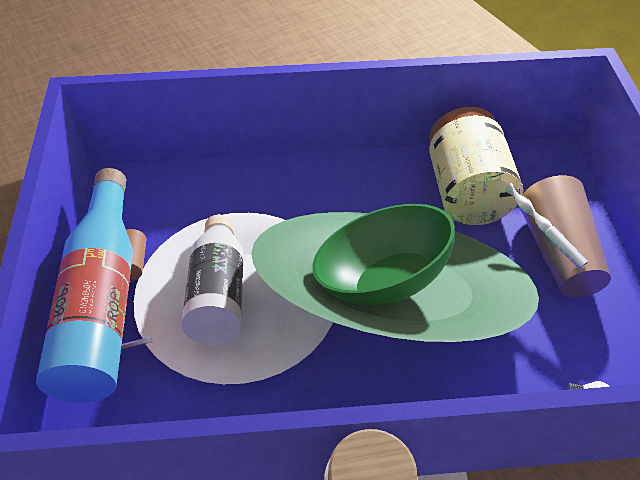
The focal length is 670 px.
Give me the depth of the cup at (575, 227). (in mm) 643
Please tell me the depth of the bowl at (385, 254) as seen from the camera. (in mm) 613
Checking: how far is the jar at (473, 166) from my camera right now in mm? 668
